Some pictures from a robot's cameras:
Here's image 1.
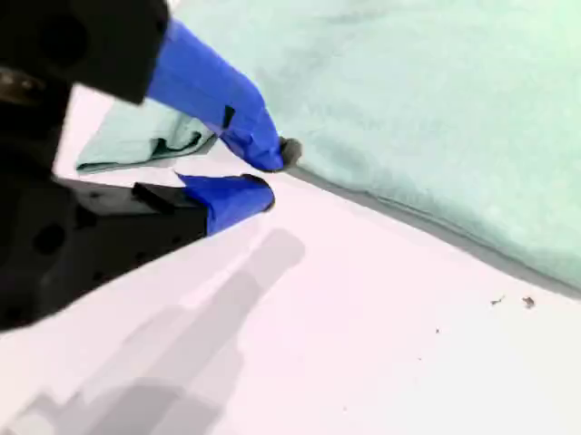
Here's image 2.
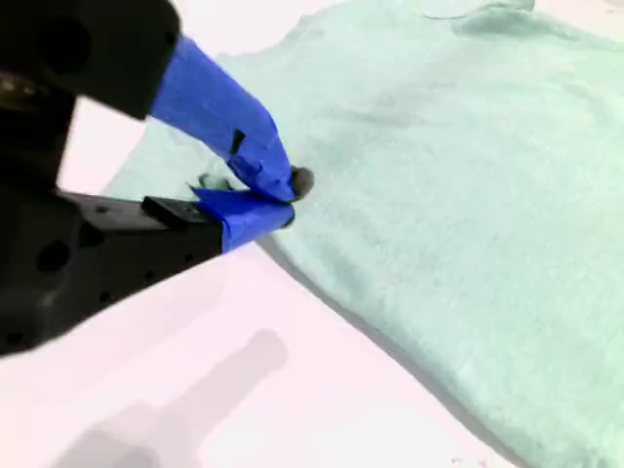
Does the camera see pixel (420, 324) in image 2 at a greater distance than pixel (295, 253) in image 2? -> No
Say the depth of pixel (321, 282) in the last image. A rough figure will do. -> Close to 0.13 m.
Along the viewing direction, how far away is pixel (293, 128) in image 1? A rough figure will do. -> About 0.14 m from the camera.
